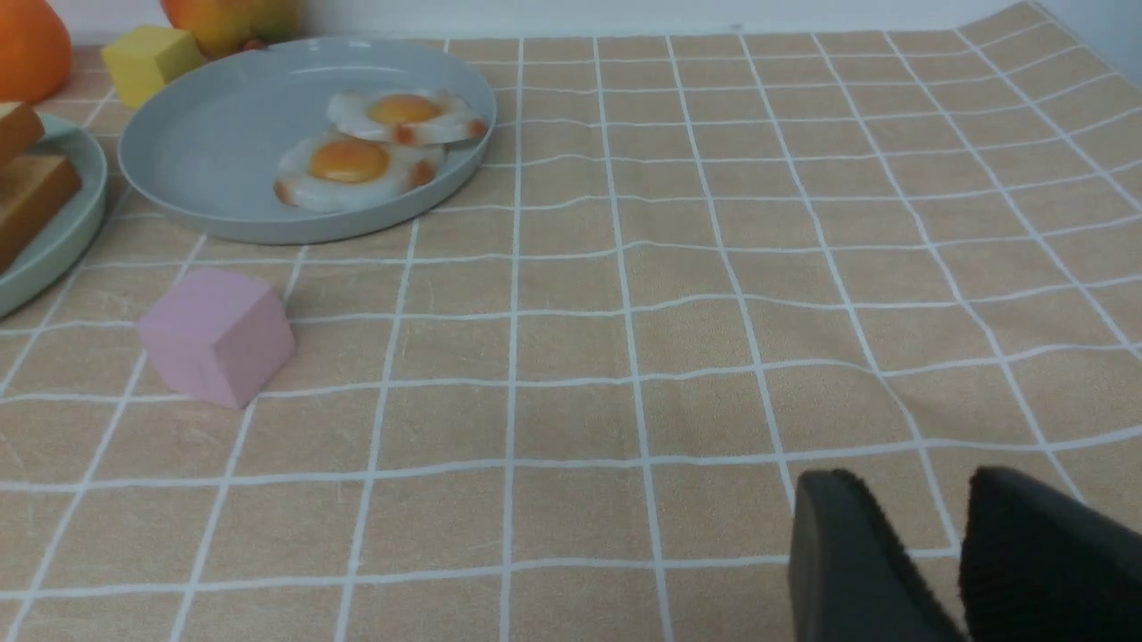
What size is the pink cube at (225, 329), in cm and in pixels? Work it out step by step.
Physical span ≈ 5.4 cm
Edges: (169, 386), (270, 285)
Span in the image = sqrt((270 - 169)^2 + (386 - 285)^2) = 143 px
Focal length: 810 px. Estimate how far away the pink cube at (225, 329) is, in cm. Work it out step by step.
Depth = focal length * physical span / span in the image = 810 * 5.4 / 143 = 30.6 cm
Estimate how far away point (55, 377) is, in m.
0.31
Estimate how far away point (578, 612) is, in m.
0.24
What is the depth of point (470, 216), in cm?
38.9
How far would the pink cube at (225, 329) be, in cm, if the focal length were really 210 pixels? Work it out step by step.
Depth = focal length * physical span / span in the image = 210 * 5.4 / 143 = 7.9 cm
